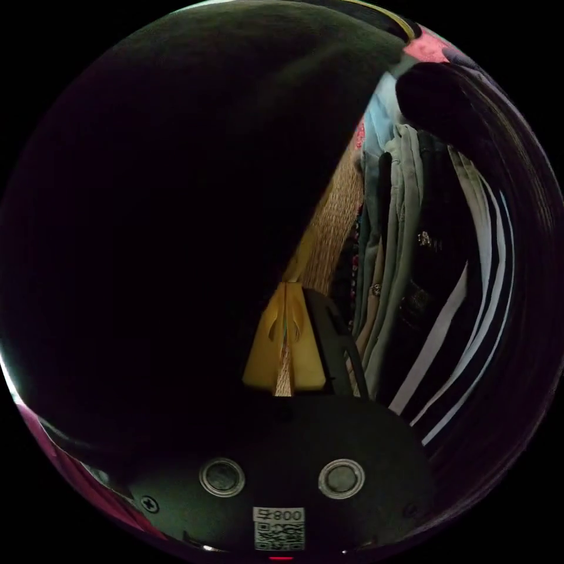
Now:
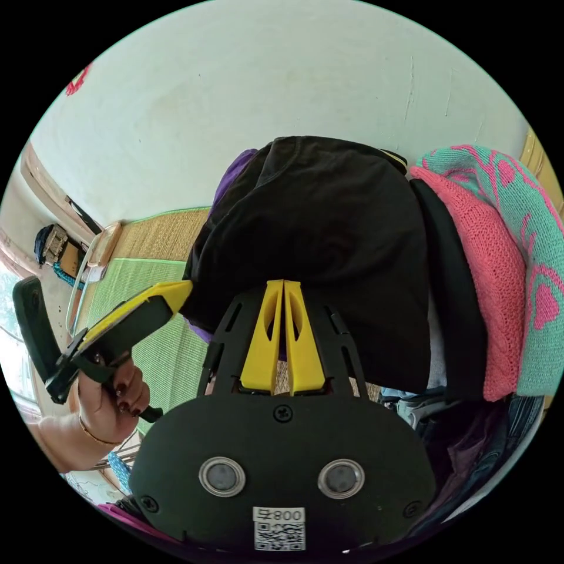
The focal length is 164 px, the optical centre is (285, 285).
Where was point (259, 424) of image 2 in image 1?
on the gripper
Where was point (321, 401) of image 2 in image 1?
on the gripper
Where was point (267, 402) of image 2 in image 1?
on the gripper
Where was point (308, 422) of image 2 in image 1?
on the gripper
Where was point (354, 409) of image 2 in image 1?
on the gripper
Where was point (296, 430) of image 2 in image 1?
on the gripper
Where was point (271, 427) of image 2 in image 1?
on the gripper
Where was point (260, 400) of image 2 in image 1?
on the gripper
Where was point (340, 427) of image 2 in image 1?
on the gripper
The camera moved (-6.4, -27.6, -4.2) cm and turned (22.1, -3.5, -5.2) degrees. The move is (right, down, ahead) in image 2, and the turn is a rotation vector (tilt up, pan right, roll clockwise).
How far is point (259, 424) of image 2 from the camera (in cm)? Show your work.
Match in image 1: it moves with the camera, so can't triangulate
Estimated depth ≈ 4.1 cm
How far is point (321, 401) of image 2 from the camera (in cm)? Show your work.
Match in image 1: it moves with the camera, so can't triangulate
Estimated depth ≈ 4.7 cm
